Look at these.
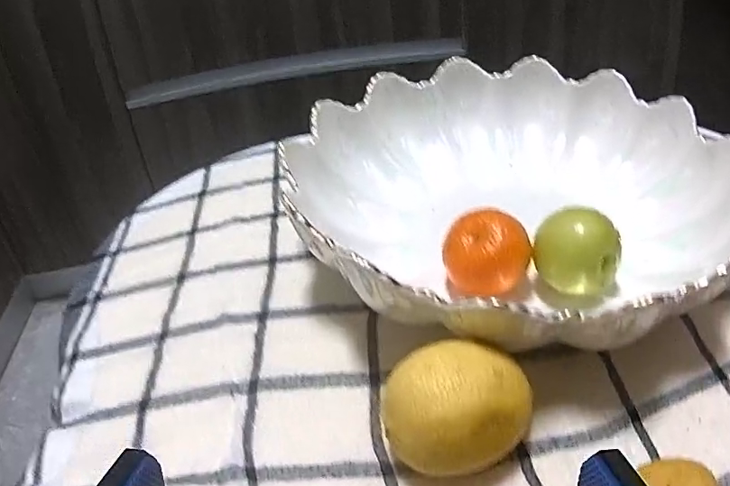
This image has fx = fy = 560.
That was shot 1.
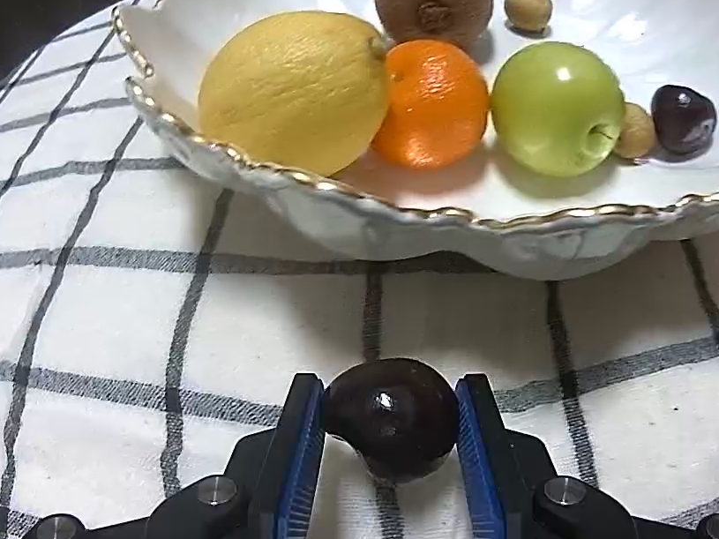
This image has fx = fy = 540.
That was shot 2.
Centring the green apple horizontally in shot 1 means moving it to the left.
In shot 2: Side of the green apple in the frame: right.
